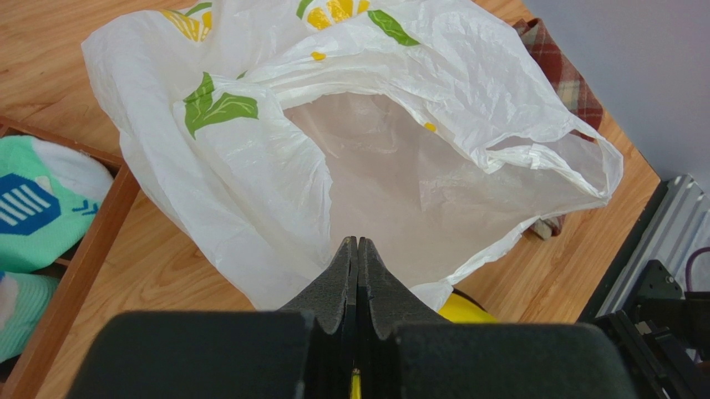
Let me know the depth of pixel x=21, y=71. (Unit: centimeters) around 32.5 cm
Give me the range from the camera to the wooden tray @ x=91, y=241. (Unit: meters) around 0.272 m
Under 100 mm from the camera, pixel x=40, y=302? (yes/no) no
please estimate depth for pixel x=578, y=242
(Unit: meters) around 0.513 m
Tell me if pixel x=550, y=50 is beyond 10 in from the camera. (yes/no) yes
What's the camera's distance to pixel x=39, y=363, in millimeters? around 262 mm
